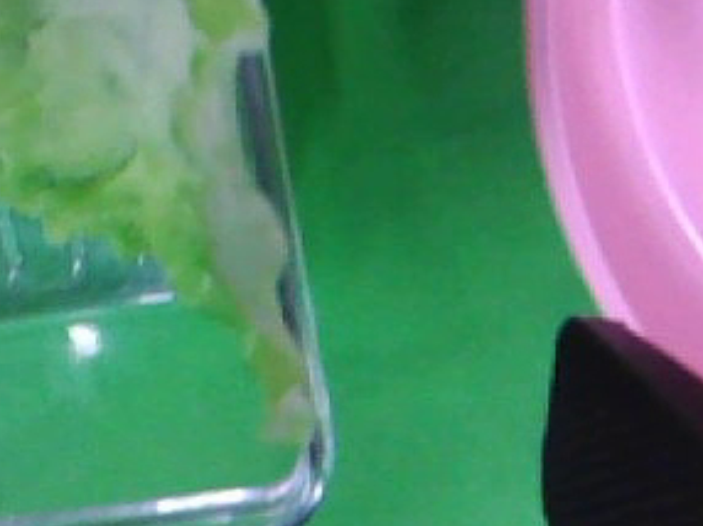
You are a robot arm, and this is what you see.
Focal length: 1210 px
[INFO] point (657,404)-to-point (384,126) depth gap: 87 millimeters
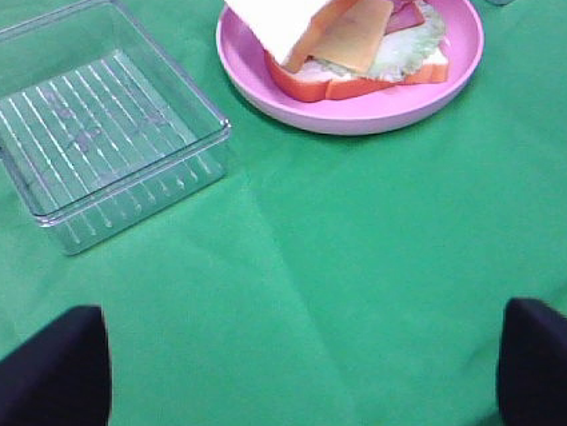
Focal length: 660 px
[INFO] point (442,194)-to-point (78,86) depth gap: 80 millimeters
